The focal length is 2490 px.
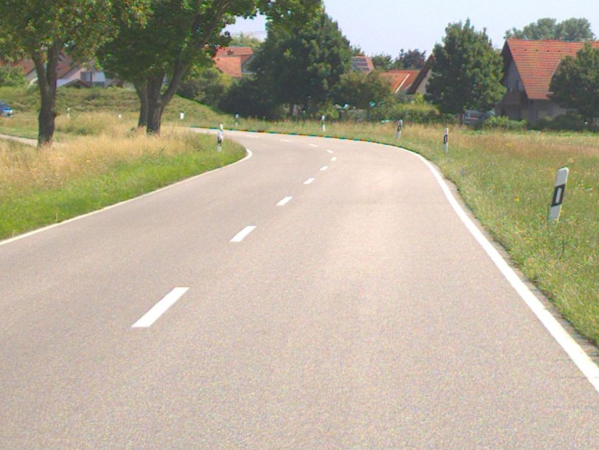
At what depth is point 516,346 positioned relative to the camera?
16.5 metres

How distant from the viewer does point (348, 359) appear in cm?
1557

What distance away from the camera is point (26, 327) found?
1782cm

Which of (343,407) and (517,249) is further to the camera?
(517,249)

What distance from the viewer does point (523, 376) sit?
1466cm

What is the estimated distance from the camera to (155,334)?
1714 centimetres

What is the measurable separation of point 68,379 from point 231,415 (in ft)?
6.30

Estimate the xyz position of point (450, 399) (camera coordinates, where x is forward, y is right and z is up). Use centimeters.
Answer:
(1341, 81, -93)

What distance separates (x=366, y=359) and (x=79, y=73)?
173 ft

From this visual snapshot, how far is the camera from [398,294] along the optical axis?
68.7 feet

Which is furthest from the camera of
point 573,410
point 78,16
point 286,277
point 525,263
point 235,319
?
point 78,16

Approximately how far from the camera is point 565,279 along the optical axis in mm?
21669

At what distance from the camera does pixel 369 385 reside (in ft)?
46.2

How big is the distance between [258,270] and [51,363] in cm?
911

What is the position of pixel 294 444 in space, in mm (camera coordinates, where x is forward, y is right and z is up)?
(11539, -23, -1007)

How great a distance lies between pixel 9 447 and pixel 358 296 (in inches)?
361

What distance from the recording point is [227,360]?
15.4m

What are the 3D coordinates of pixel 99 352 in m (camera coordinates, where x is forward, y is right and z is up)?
(15.92, -1.26, -0.80)

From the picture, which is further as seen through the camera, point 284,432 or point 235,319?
point 235,319

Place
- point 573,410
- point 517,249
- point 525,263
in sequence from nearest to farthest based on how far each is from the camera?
1. point 573,410
2. point 525,263
3. point 517,249

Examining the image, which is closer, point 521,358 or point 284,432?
point 284,432

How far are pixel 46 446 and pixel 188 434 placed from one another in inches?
29.1

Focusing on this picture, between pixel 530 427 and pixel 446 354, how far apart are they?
3.74 metres
